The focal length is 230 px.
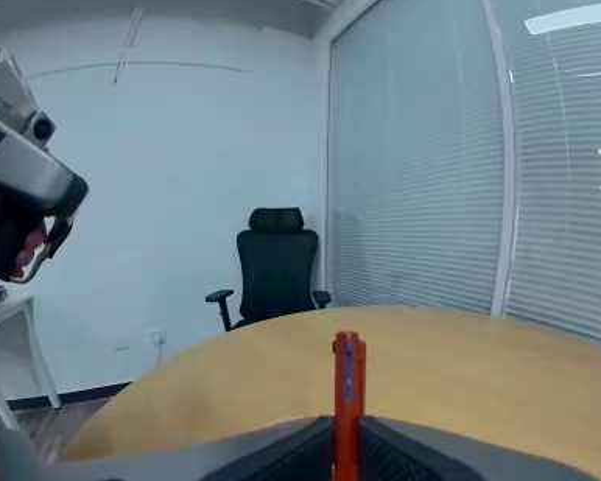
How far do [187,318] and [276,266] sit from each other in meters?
0.691

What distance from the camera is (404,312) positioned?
616 millimetres

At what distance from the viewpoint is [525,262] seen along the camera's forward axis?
1.661 feet

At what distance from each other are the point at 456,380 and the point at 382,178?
1010mm

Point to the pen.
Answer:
[344, 380]

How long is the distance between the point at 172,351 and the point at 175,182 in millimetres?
1087

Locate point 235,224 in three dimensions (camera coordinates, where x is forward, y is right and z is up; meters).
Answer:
(1.602, -0.427, 0.109)

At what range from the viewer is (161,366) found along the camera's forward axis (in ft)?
1.158

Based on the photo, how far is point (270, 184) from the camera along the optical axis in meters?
1.667

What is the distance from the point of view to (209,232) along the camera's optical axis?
154.4 centimetres

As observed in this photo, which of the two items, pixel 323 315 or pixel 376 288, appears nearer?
pixel 323 315

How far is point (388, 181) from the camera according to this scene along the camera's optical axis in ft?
3.517

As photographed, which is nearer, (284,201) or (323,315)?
(323,315)

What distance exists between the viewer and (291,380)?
307 mm

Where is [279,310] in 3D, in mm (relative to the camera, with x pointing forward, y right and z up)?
(1467, -142, -441)

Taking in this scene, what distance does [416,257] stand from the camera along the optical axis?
0.904 metres

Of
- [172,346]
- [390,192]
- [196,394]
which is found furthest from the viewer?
[172,346]

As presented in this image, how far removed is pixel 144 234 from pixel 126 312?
502mm
